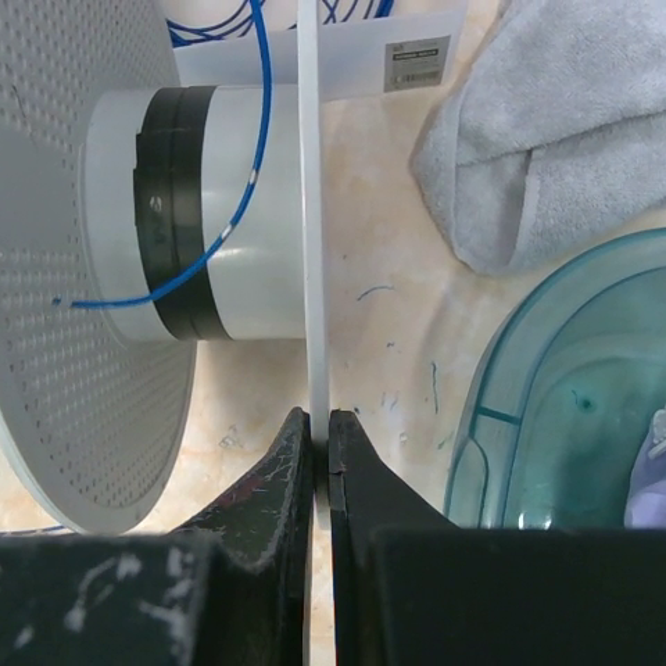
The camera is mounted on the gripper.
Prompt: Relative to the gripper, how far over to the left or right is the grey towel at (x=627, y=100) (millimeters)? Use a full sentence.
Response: The left/right displacement of the grey towel at (x=627, y=100) relative to the tool tip is 128 millimetres right.

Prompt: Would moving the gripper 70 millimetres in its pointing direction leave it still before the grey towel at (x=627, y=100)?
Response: Yep.

